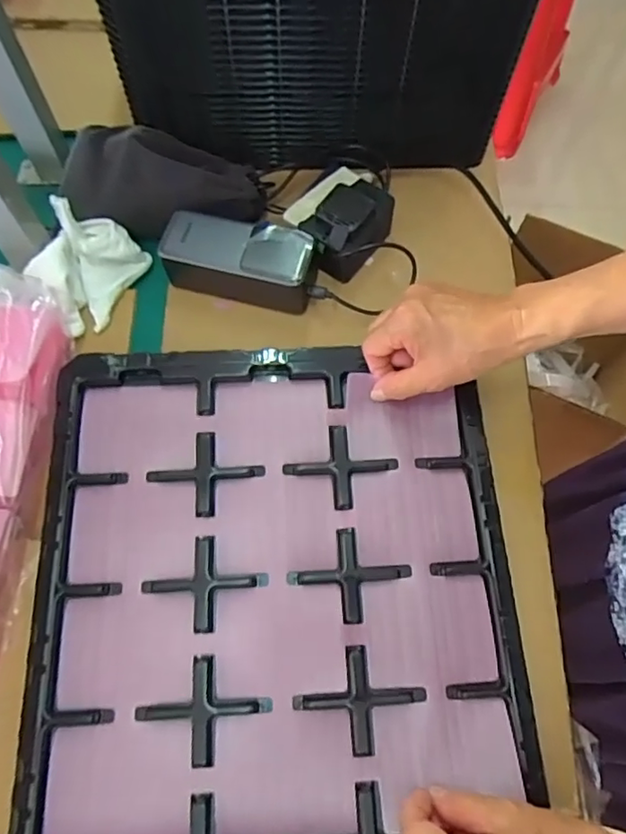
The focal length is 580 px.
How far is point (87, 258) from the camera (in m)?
0.474
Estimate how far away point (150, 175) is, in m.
0.508
